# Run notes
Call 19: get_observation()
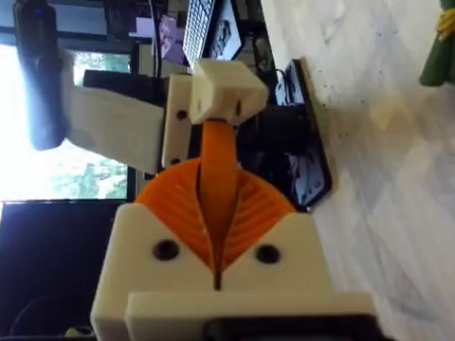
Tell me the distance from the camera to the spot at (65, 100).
Somewhere near 11.2 inches.
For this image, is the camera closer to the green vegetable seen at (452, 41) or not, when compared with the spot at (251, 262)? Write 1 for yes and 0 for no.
0
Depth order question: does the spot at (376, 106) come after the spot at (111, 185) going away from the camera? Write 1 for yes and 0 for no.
0
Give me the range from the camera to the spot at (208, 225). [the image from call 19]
I'd estimate 6.7 inches.
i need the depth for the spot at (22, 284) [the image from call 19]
59.5 inches, roughly.
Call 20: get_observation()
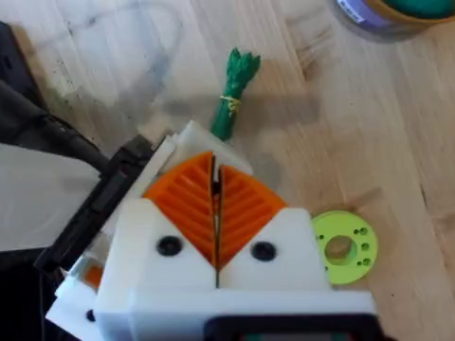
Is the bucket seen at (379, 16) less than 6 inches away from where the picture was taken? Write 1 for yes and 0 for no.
0
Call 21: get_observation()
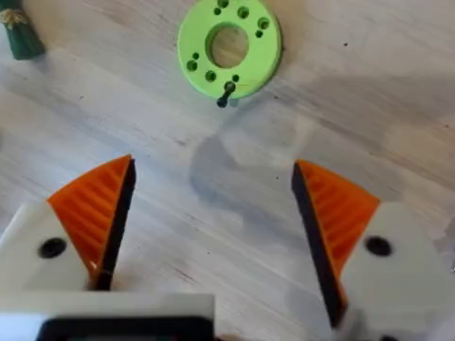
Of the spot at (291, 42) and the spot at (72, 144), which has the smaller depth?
The spot at (291, 42).
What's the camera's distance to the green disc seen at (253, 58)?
Depth: 11.4 inches.
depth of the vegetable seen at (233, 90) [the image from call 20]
The camera is 14.7 inches from the vegetable seen at (233, 90).
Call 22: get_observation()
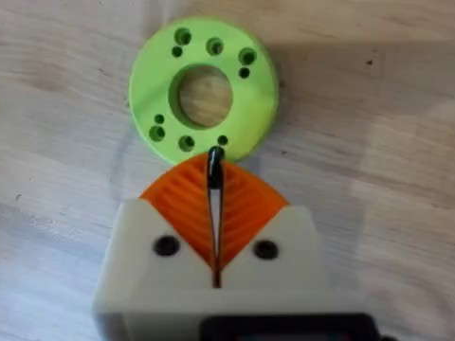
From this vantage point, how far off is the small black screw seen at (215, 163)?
Its depth is about 6.8 inches.
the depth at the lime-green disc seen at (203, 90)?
Looks like 8.4 inches.
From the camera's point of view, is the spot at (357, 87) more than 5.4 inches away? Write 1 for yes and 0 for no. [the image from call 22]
1
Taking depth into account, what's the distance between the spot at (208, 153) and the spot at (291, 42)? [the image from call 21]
roughly 4.9 inches
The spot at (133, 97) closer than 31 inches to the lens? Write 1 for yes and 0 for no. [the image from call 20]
1
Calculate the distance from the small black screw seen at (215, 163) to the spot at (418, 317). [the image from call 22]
They're about 6.8 inches apart.
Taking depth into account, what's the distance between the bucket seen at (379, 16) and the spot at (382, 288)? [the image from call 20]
Approximately 12.6 inches.
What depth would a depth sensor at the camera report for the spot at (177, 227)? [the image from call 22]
It's about 5.2 inches away.
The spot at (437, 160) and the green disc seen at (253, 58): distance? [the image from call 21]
Just about 6.9 inches.
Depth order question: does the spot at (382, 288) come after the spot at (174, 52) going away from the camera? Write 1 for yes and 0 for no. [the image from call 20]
1
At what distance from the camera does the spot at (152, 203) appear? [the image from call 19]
Depth: 6.5 inches.
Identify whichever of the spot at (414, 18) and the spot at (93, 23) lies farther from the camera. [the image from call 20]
The spot at (93, 23) is farther.
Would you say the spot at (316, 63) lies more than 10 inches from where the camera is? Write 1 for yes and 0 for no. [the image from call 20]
1
